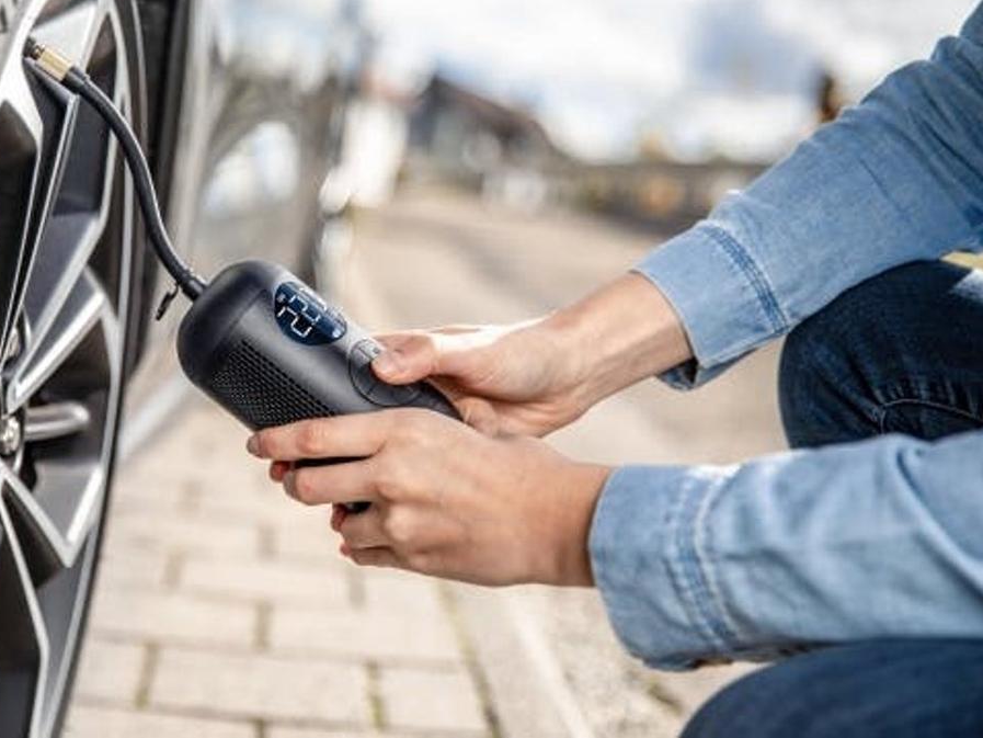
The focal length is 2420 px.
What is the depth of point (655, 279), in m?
1.568
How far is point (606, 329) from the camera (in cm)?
155.2
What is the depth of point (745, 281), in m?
1.571
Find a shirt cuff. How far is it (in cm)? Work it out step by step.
Position in the image: (661, 564)
Opposite edges: (644, 466), (676, 669)
Size in the image = √((676 - 644)² + (669 - 466)²) = 206 px
Physical size ≈ 10.5 cm
Depth = focal length · physical size / size in the image = 2420 · 10.5 / 206 = 123.3 cm
